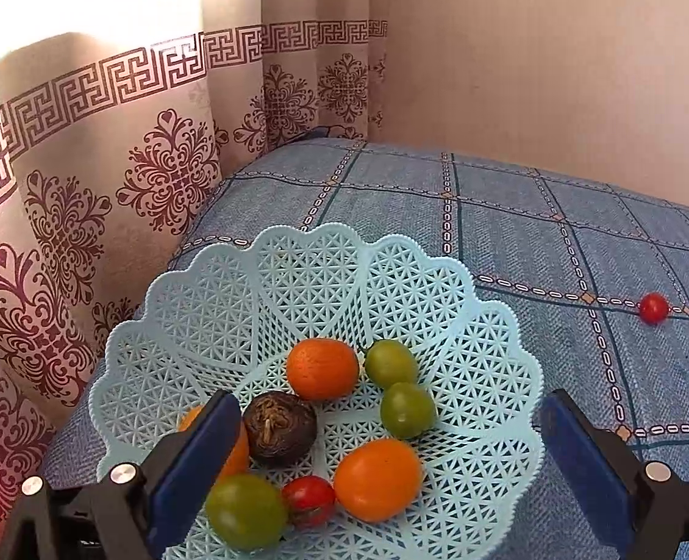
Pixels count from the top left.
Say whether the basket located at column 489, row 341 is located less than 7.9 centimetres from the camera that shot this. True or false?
False.
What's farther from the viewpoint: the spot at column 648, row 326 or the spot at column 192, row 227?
The spot at column 192, row 227.
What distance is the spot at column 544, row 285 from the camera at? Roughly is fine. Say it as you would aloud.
Twenty-eight centimetres.
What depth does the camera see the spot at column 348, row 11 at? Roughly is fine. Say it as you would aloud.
Fifty-eight centimetres.
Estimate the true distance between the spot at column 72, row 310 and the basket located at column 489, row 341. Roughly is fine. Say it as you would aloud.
Thirty-six centimetres.
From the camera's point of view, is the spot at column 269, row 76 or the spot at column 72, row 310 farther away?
The spot at column 269, row 76.
